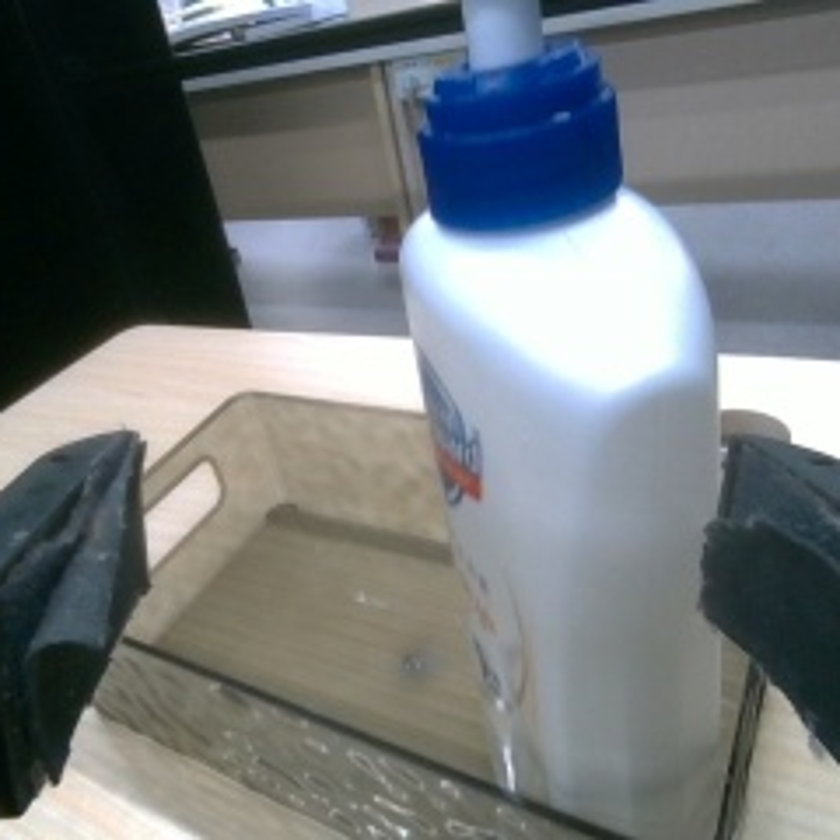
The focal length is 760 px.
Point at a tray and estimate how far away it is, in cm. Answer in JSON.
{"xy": [316, 757], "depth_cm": 23.5}
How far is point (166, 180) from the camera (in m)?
1.48
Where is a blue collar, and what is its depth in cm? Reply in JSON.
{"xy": [523, 110], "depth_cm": 12.5}
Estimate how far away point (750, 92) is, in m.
1.32
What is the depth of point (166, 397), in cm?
59.1
